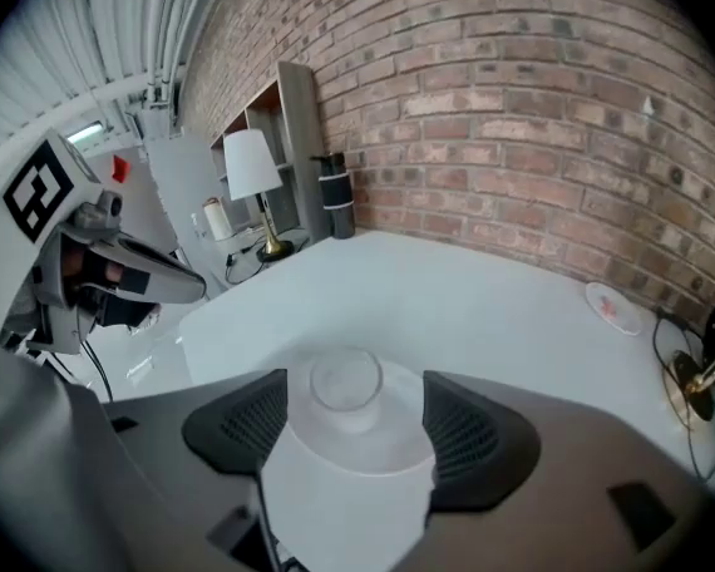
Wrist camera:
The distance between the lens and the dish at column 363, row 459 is 14.2cm.
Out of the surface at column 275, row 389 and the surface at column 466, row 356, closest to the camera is the surface at column 275, row 389.
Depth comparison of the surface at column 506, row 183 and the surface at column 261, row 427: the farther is the surface at column 506, row 183.
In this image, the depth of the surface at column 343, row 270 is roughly 42.2cm.
